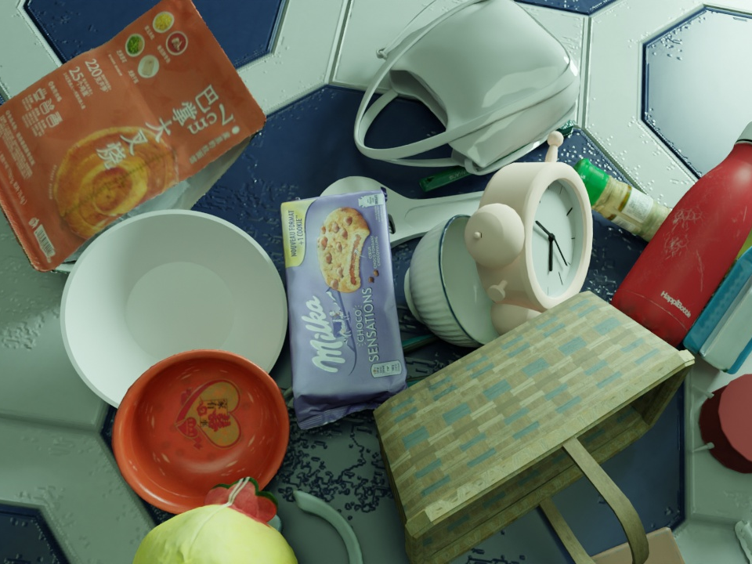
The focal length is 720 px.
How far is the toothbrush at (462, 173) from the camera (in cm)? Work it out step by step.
Edges: (421, 187), (577, 126)
True size across the view ≈ 17.1 cm
Size in pixels = √((577 − 421)² + (187 − 126)²) = 168 px
Depth = focal length × true size / size in pixels = 720 × 17.1 / 168 = 73.3 cm
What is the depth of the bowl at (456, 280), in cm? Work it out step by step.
Edges: (442, 222), (476, 347)
True size across the view ≈ 11.5 cm
Size in pixels = √((476 − 442)² + (347 − 222)²) = 130 px
Depth = focal length × true size / size in pixels = 720 × 11.5 / 130 = 63.7 cm
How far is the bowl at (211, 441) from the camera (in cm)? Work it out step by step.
Edges: (112, 432), (289, 431)
True size across the view ≈ 14.2 cm
Size in pixels = √((289 − 112)² + (432 − 431)²) = 177 px
Depth = focal length × true size / size in pixels = 720 × 14.2 / 177 = 57.8 cm
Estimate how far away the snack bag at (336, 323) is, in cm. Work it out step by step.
Edges: (322, 196), (348, 415)
True size across the view ≈ 18.9 cm
Size in pixels = √((348 − 322)² + (415 − 196)²) = 221 px
Depth = focal length × true size / size in pixels = 720 × 18.9 / 221 = 61.6 cm
